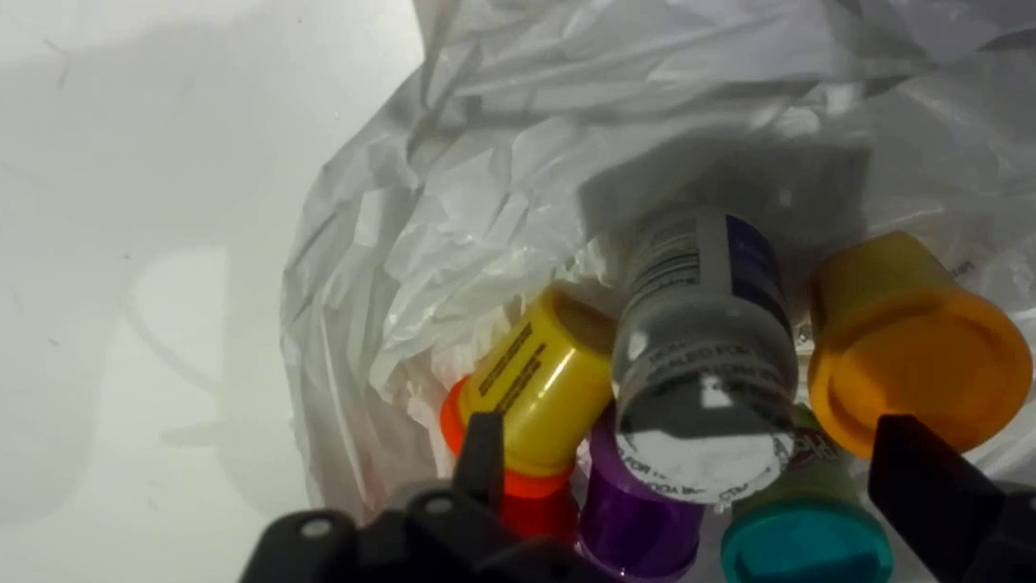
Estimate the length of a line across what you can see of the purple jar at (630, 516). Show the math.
Real size ≈ 5.0 cm
Edge pixels: (590, 472), (683, 574)
Size in pixels = √((683 - 590)² + (574 - 472)²) = 138 px
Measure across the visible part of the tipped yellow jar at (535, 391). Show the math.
Real size ≈ 4.1 cm
Edge pixels: (481, 361), (592, 423)
Size in pixels = √((592 - 481)² + (423 - 361)²) = 127 px
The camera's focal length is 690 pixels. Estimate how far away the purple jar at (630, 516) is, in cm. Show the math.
Depth = focal length · real size / size in pixels = 690 · 5.0 / 138 = 25.0 cm
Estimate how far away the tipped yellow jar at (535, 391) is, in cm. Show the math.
Depth = focal length · real size / size in pixels = 690 · 4.1 / 127 = 22.3 cm
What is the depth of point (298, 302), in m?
0.193
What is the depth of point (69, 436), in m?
0.318
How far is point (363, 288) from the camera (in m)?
0.210
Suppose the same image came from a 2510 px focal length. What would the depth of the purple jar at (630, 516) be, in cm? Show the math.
Depth = focal length · real size / size in pixels = 2510 · 5.0 / 138 = 90.9 cm
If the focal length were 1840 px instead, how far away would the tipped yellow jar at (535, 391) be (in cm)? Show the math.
Depth = focal length · real size / size in pixels = 1840 · 4.1 / 127 = 59.4 cm
